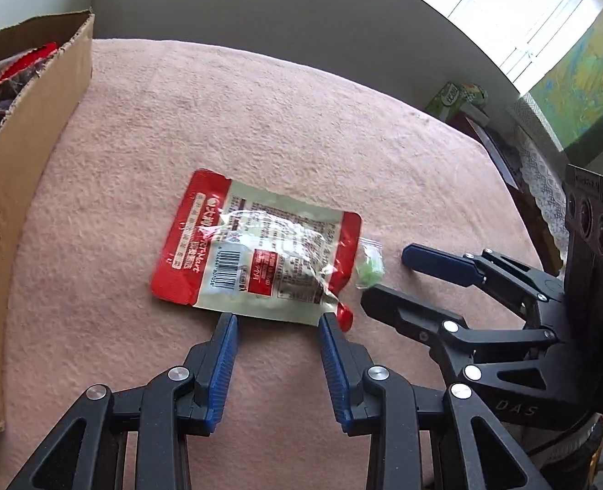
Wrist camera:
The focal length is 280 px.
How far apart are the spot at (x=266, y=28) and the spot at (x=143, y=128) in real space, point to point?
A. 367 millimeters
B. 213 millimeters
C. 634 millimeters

C.

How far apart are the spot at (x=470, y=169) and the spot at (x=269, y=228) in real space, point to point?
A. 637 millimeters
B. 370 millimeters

B.

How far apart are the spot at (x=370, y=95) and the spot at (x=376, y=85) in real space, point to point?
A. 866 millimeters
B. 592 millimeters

B.

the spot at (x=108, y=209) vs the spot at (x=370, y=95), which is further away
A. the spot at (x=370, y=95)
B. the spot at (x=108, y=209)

A.

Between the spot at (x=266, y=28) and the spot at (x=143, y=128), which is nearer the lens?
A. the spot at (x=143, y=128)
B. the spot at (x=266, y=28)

A.

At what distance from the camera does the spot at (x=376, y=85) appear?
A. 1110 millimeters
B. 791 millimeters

B.

